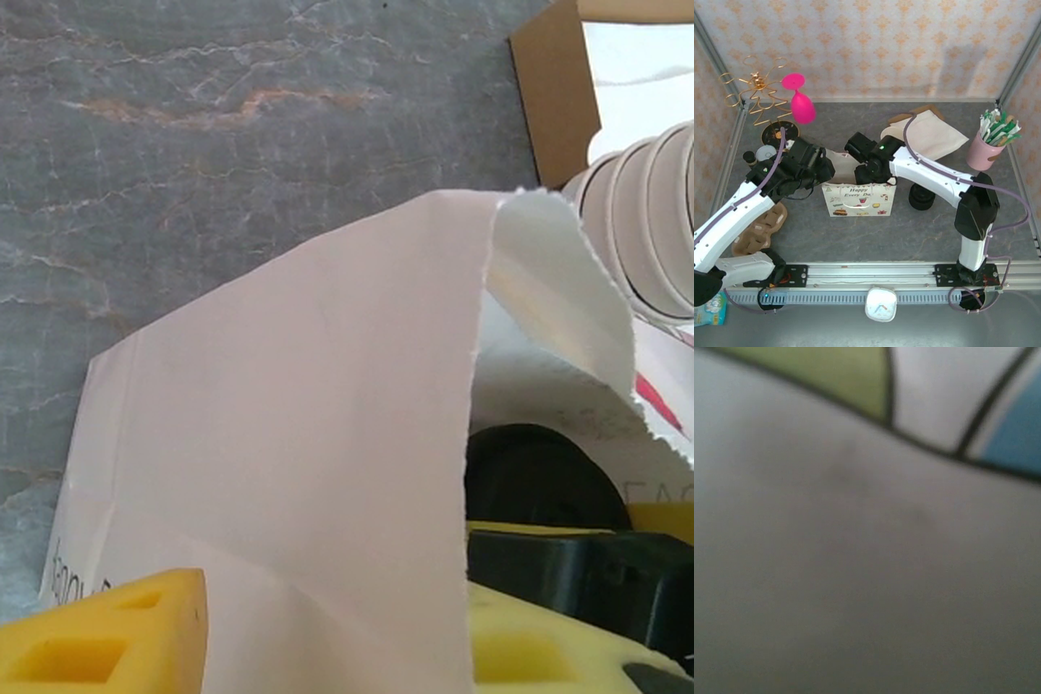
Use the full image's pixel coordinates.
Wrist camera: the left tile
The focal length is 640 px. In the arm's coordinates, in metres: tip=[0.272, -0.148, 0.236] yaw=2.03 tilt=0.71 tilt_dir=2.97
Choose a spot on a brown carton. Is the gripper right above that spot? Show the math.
Brown carton: at (550, 60)
Where the gripper would land: (288, 595)
Offset right in the picture: about 0.278 m
Offset up in the picture: about 0.253 m
Picture right, in the arm's axes = (cos(yaw), sin(yaw)) = (cos(2.03), sin(2.03)) = (-0.443, 0.896)
Picture up, in the arm's axes = (-sin(yaw), cos(yaw)) = (-0.896, -0.443)
Move = offset right * picture right + offset up * picture up = 0.278 * (-0.443, 0.896) + 0.253 * (-0.896, -0.443) = (-0.350, 0.137) m
Target = tip + move = (0.272, -0.148) + (-0.350, 0.137) = (-0.078, -0.011) m
Distance to move = sqrt((-0.350)^2 + 0.137^2) = 0.376 m
Lined up (within 0.02 m)? 0.376 >= 0.02, so no
